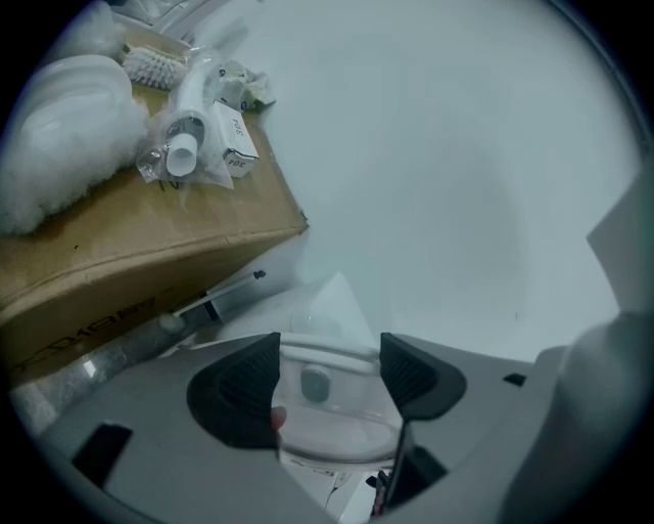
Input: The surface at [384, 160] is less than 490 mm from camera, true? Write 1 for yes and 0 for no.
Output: 1
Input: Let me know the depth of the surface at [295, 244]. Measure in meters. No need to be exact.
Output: 0.36 m
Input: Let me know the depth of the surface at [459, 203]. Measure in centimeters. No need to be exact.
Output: 23 cm
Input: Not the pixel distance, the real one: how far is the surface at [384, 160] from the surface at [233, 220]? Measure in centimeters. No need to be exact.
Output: 28 cm
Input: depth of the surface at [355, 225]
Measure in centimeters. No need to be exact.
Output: 31 cm
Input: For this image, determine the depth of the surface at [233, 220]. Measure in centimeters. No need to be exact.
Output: 18 cm
